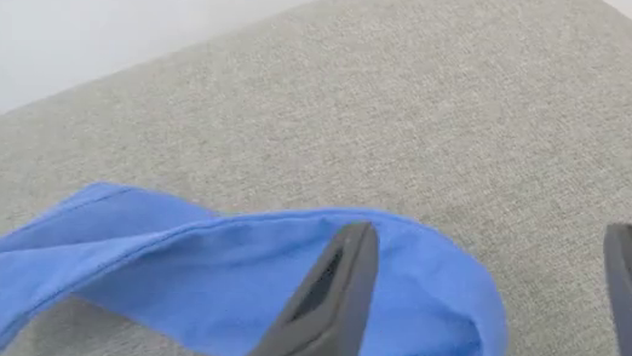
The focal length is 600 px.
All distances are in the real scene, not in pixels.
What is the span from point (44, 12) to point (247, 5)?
0.475 feet

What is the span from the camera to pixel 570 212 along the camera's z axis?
8.49 inches

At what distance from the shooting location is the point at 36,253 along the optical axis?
234mm

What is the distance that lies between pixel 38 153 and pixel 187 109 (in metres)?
0.084

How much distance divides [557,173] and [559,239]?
3.5 centimetres

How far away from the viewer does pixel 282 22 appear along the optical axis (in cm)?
40.9

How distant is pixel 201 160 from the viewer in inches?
12.49

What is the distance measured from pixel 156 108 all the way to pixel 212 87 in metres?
0.032

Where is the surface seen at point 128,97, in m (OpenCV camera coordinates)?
(-0.106, -0.048, 0.396)

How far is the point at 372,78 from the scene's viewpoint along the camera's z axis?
324 mm

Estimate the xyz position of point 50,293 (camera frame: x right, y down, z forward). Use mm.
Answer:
(-81, 37, 221)

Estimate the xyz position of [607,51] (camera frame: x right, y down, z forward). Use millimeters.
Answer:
(148, -66, 283)

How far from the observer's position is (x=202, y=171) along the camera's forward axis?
309mm

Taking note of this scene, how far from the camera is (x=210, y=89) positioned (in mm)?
370

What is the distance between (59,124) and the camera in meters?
0.396

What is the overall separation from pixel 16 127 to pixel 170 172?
0.469ft

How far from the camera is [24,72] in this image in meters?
0.545
